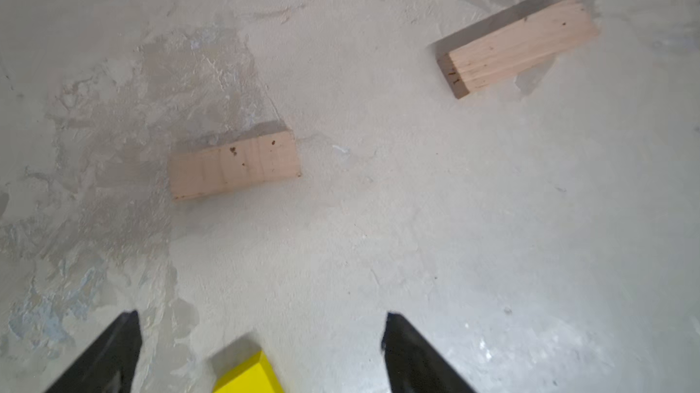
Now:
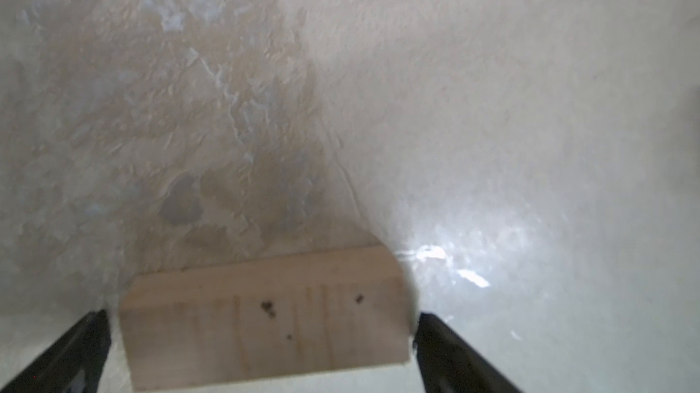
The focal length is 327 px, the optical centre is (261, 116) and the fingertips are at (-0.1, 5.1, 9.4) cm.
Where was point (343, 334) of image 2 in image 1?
[267, 161]
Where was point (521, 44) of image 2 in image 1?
[340, 38]
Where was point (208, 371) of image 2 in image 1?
[207, 185]
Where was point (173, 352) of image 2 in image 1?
[191, 177]
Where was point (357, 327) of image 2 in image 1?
[273, 157]
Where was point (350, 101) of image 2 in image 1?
[269, 69]
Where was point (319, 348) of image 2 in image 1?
[257, 169]
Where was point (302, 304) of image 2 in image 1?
[248, 147]
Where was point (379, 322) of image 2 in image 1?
[284, 153]
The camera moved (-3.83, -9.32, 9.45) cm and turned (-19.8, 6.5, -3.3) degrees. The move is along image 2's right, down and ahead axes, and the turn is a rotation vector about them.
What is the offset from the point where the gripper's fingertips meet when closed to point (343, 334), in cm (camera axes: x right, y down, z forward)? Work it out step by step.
In image 1: (267, 161)
Lens distortion: small
With the camera's turn undone = (267, 161) rotated by (19.8, -6.5, 3.3) degrees = (230, 46)
Disparity in y = 46 - 334 = -288 px
Pixels from centre = 46 - 116 = -70 px
Depth = (focal length · move down - pixels from centre · move ahead) / disparity = (327 · (-9.32) - (-70) · 9.45) / (-288) = (-3047.64 - (-661.5)) / (-288) = -2386.14 / (-288) = 8.3 cm
Right of the camera ≈ 2.1 cm
Down from the camera ≈ 5.2 cm
Offset = (right, down, depth) - fingertips = (2.1, 5.2, 8.3) - (-0.1, 5.1, 9.4) = (2.2, 0.1, -1.1) cm
Would the fingertips close on that exact spot? maybe
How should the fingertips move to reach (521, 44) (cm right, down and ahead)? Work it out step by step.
In image 1: (340, 38)
Lens distortion: small
With the camera's turn undone = (340, 38) rotated by (19.8, -6.5, 3.3) degrees = (319, -90)
Disparity in x = 319 - 521 = -202 px
Pixels from centre = 319 - 261 = 58 px
Depth = (focal length · move right - pixels from centre · move ahead) / disparity = (327 · (-3.83) - 58 · 9.45) / (-202) = (-1252.41 - 548.1) / (-202) = -1800.51 / (-202) = 8.9 cm
Right of the camera ≈ 7.1 cm
Down from the camera ≈ -1.8 cm
Offset = (right, down, depth) - fingertips = (7.1, -1.8, 8.9) - (-0.1, 5.1, 9.4) = (7.2, -6.9, -0.5) cm
Would the fingertips close on that exact spot? no
